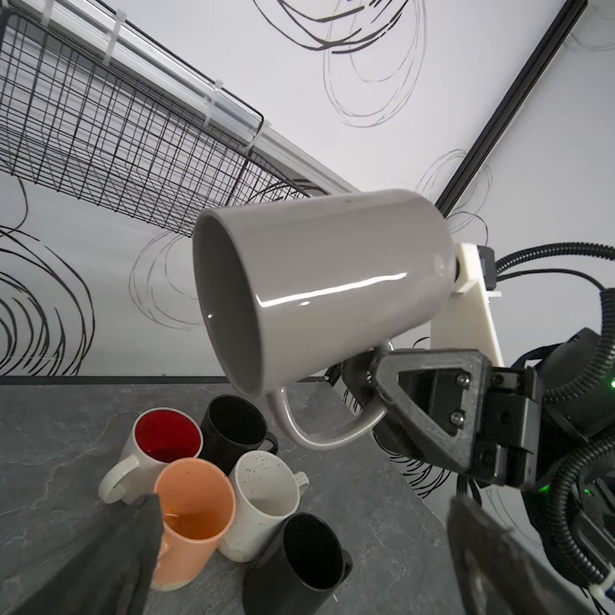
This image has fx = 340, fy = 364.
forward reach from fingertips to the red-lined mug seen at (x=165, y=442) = 27.3 centimetres
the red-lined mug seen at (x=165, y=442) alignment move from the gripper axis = left: 17.8 centimetres; down: 25.6 centimetres
